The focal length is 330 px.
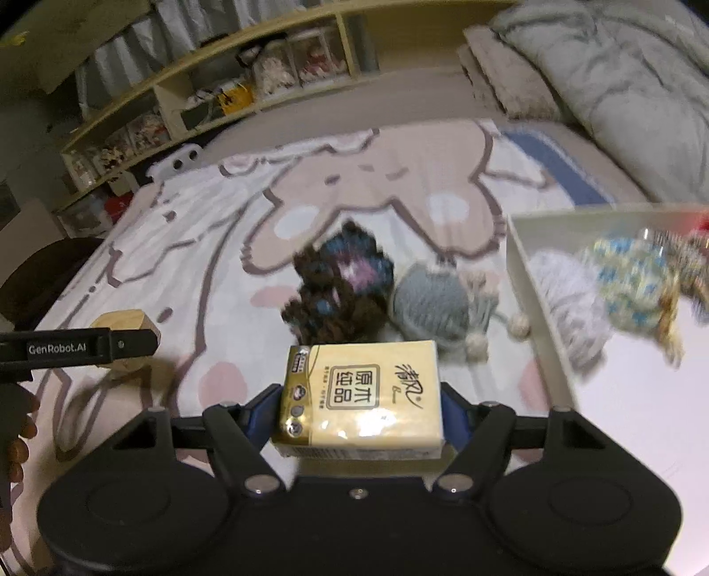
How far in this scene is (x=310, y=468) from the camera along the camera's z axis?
15.3 centimetres

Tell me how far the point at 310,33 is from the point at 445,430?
116.5 centimetres

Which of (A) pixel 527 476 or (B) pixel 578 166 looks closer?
(A) pixel 527 476

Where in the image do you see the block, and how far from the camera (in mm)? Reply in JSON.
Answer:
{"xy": [127, 320], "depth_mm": 190}

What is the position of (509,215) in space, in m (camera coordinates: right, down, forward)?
(0.107, -0.066, 0.217)

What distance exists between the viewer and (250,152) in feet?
1.853

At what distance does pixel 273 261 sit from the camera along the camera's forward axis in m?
0.312

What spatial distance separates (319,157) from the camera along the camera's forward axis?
475 mm

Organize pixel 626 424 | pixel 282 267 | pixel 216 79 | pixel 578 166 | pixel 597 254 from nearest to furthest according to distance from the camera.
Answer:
pixel 626 424, pixel 597 254, pixel 282 267, pixel 578 166, pixel 216 79

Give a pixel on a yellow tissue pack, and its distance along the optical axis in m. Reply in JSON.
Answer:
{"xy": [361, 395], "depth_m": 0.120}

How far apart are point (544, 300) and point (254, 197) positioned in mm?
393

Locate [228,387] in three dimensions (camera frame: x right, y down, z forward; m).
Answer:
(-0.096, 0.058, 0.216)

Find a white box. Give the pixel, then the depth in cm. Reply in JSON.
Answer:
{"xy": [539, 301], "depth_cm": 16.9}

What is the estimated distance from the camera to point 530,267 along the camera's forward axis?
182 millimetres

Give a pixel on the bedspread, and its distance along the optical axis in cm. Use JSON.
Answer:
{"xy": [186, 248], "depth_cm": 37.3}

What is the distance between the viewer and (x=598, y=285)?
0.182 metres

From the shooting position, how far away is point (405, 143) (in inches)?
17.52

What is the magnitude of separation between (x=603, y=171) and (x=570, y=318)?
1.234ft

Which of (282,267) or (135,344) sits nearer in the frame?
(135,344)

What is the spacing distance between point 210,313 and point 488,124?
1.619 feet

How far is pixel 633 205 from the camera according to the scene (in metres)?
0.296
